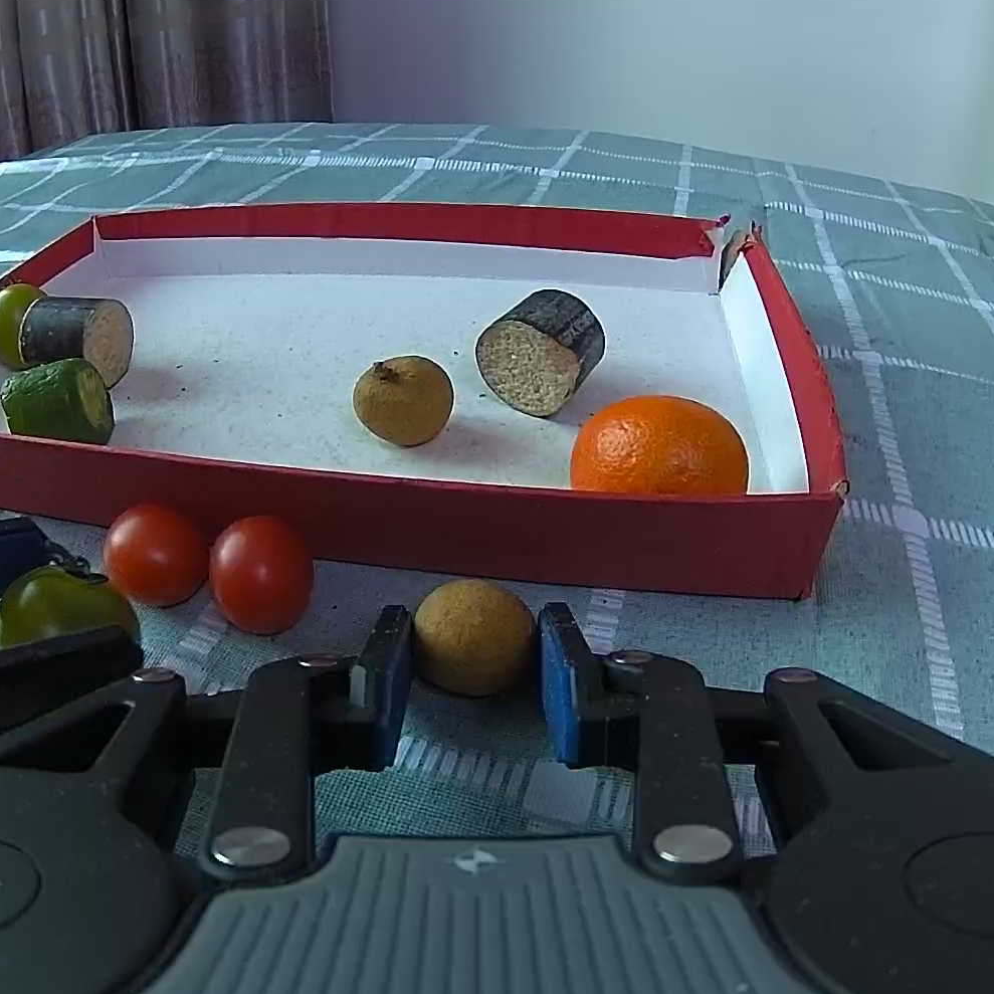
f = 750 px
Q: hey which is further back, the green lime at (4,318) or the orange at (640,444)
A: The green lime.
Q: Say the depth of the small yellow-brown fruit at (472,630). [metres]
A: ~0.136 metres.
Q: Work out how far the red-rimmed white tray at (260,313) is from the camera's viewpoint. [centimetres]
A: ~31.1 centimetres.
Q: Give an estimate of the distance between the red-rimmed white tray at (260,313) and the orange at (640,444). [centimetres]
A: ~19.7 centimetres.
